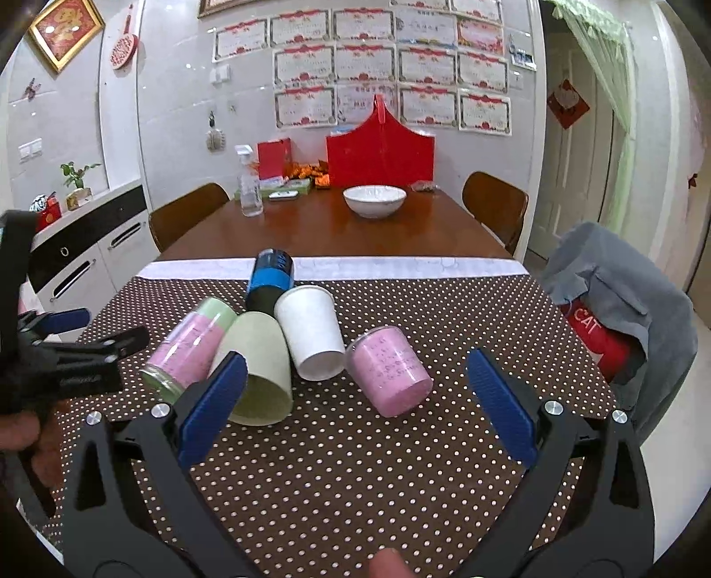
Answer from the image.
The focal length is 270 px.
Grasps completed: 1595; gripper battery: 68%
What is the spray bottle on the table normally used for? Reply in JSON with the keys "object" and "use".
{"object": "spray bottle", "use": "spraying liquid, such as water or cleaner"}

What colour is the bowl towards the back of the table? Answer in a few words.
Mostly white

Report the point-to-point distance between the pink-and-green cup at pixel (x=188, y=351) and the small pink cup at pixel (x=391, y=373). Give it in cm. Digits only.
19.7

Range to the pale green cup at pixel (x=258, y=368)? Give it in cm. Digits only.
20.0

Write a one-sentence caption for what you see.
Several cups are grouped together on a dotted tablecloth in a room with certificates on the wall.

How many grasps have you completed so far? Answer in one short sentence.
I have completed 1595 grasps so far.

